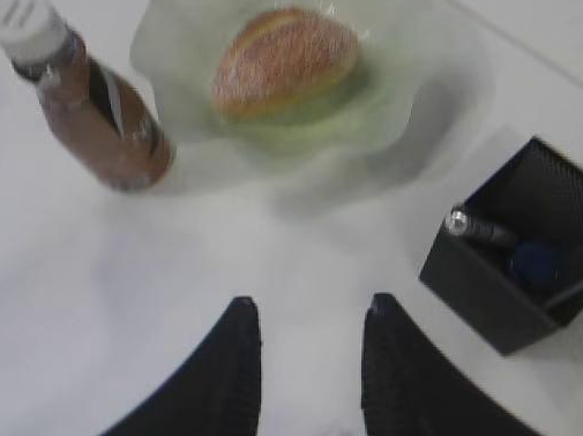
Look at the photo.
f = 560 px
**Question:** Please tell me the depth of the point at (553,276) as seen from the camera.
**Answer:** ~333 mm

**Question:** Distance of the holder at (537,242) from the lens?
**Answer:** ~346 mm

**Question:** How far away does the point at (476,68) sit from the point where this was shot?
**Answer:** ~428 mm

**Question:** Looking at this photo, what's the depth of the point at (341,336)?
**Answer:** ~362 mm

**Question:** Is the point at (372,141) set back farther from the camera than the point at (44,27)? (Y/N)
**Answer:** Y

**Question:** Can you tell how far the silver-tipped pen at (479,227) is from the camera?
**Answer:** ~274 mm

